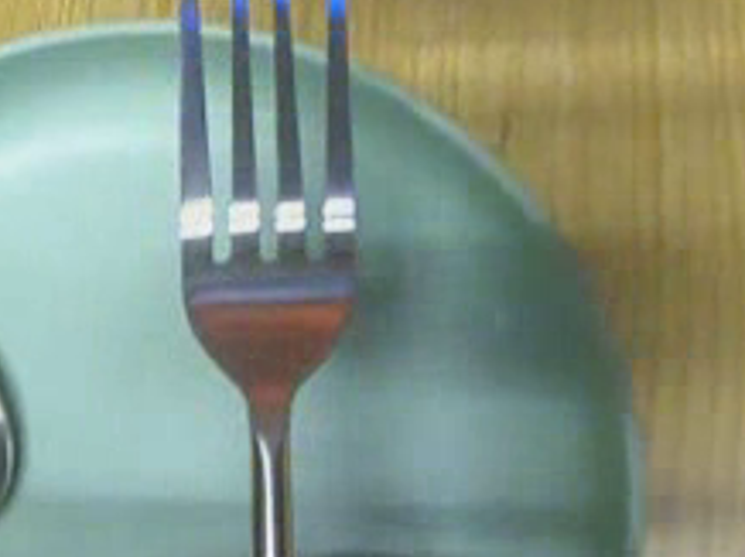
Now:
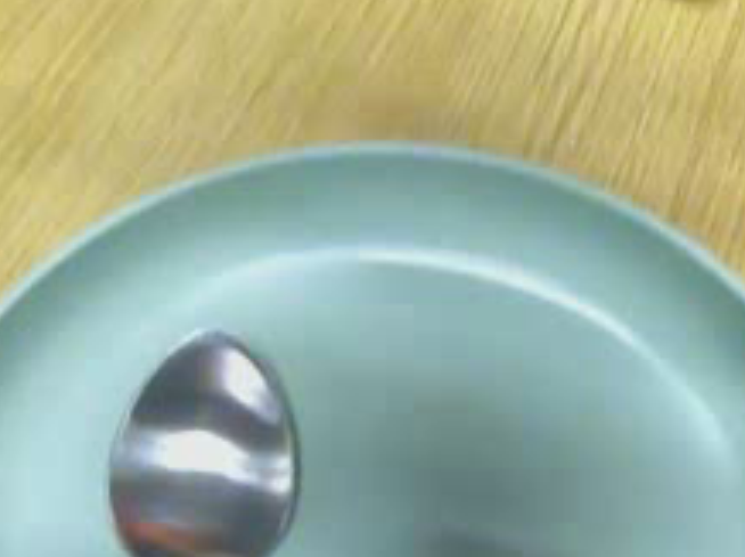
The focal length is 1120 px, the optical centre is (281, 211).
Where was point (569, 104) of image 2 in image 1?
out of view
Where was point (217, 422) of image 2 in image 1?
out of view
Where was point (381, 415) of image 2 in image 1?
[73, 308]
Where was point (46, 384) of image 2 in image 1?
out of view
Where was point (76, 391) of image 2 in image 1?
out of view
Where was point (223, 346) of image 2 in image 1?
out of view
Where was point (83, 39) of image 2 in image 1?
out of view
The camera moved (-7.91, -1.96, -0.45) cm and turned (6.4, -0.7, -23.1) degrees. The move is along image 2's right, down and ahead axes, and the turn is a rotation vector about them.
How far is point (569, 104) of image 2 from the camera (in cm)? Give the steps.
In image 1: out of view, so can't triangulate
Depth by eye ≈ 30.8 cm
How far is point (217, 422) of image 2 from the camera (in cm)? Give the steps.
In image 1: out of view, so can't triangulate
Depth by eye ≈ 24.3 cm
